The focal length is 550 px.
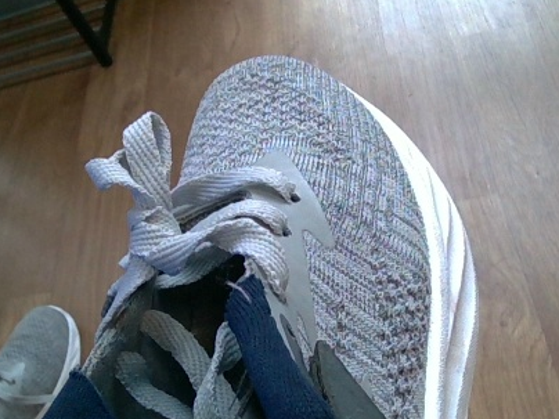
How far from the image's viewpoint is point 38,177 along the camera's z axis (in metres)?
0.82

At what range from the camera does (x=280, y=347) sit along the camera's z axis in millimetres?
79

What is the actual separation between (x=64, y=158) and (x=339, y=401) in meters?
0.83

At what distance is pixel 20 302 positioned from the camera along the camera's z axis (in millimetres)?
705

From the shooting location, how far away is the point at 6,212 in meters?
0.81

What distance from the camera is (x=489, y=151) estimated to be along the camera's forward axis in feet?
2.11

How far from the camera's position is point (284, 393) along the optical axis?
0.240 ft

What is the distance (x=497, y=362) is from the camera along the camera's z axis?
1.729ft

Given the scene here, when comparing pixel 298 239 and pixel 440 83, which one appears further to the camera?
pixel 440 83

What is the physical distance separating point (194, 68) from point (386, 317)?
0.77 metres

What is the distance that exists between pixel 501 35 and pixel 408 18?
12.5 cm

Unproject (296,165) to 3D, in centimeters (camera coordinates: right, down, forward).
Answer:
(0.5, -1.3, 16.7)

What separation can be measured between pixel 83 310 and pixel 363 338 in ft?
2.01

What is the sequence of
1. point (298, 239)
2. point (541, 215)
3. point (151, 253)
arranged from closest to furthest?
point (151, 253) < point (298, 239) < point (541, 215)

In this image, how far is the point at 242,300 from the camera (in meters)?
0.08

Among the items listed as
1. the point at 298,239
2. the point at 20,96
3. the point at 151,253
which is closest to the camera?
the point at 151,253

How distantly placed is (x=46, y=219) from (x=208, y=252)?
739mm

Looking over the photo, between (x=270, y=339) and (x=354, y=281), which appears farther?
(x=354, y=281)

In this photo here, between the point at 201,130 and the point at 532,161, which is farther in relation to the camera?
the point at 532,161

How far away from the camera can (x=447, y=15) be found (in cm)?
76.6

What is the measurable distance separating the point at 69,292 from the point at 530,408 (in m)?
0.54

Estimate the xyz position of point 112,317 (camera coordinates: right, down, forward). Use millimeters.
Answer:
(-32, 21, 104)

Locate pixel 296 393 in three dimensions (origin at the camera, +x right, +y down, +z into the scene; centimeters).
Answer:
(0.2, 2.5, 7.3)
